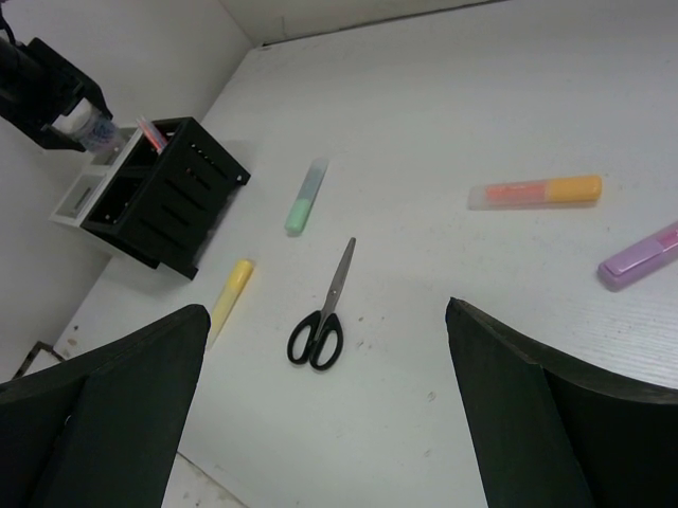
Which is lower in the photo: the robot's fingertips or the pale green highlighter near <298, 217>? The robot's fingertips
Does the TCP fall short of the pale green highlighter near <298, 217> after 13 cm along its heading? Yes
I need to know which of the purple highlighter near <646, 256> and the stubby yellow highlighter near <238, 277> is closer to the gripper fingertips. purple highlighter
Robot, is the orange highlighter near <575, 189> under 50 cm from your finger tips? Yes
